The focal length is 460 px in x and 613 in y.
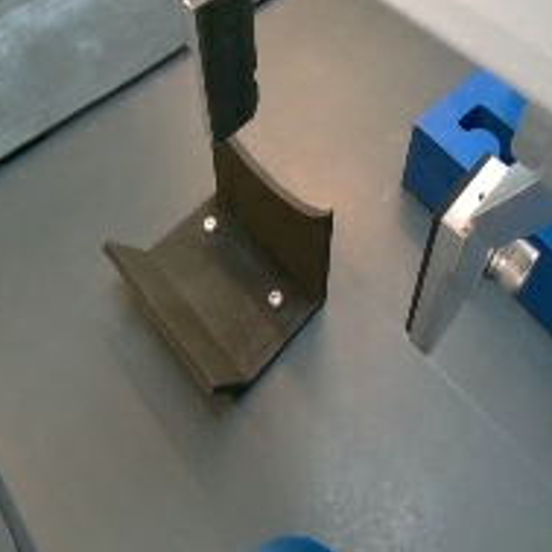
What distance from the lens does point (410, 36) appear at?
500 mm

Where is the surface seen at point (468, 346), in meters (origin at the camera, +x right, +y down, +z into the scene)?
(0.140, 0.038, 0.322)

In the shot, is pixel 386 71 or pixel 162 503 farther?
pixel 386 71

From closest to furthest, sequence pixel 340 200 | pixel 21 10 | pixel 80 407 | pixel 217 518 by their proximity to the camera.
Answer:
pixel 217 518 < pixel 80 407 < pixel 340 200 < pixel 21 10

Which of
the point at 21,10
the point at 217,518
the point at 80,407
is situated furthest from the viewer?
the point at 21,10

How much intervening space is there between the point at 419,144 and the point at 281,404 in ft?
0.627

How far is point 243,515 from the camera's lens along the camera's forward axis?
0.899ft

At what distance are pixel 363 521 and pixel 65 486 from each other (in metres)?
0.185

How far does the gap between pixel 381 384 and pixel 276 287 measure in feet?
0.305

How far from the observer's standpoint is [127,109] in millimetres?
451

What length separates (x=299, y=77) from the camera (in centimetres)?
47.0

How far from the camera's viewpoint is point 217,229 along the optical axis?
36.9 centimetres

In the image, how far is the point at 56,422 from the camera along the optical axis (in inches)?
12.02

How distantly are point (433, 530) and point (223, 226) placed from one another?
0.225 meters

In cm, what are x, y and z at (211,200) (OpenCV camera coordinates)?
(-5.3, -4.7, 38.4)

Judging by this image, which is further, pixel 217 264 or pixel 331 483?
pixel 217 264

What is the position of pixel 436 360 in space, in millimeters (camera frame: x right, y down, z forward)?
(114, 45, 318)

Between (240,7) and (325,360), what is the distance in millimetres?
221

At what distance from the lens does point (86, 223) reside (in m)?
0.385

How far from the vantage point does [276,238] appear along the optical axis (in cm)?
34.4

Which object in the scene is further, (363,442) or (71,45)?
(71,45)

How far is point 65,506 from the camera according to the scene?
0.919 feet

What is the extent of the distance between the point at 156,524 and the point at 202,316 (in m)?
0.109
